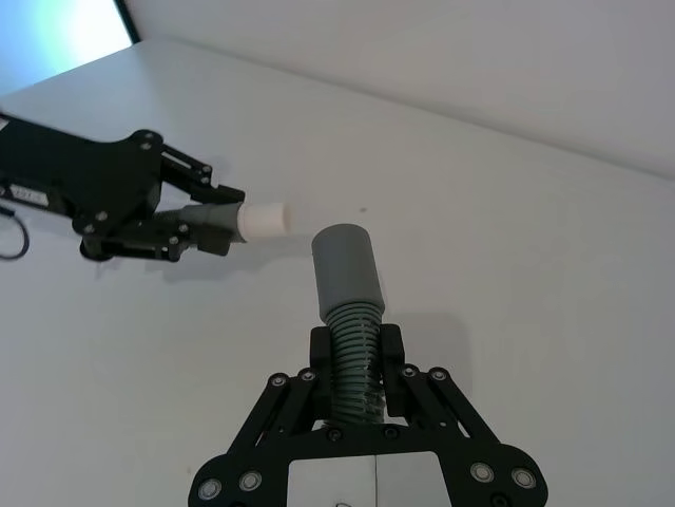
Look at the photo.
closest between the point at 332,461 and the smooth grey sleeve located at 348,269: point at 332,461
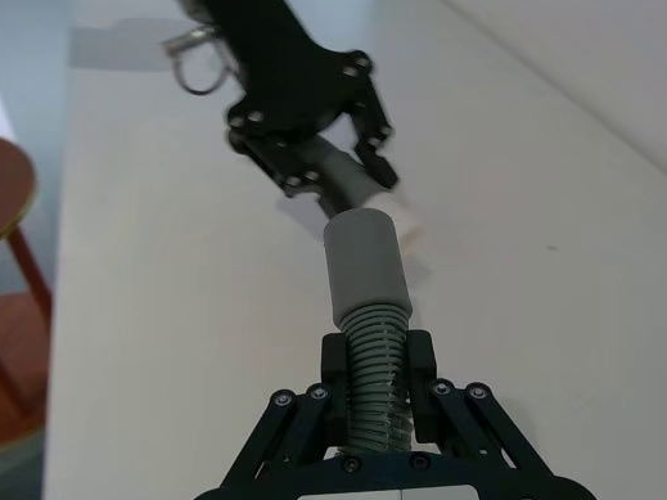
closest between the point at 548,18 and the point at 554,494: point at 554,494
